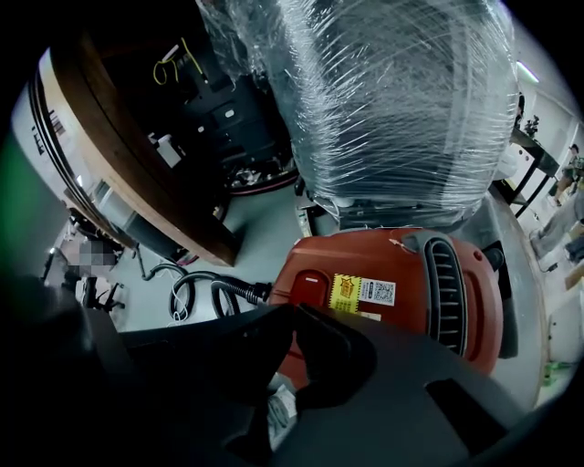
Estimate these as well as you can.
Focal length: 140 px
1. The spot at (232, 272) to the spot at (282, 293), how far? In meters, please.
About 0.674 m, straight-line.
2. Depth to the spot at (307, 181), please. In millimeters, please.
The depth is 373 mm.
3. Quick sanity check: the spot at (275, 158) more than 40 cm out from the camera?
yes
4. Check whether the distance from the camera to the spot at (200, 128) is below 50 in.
yes
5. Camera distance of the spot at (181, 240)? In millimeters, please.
I'd say 484 mm.
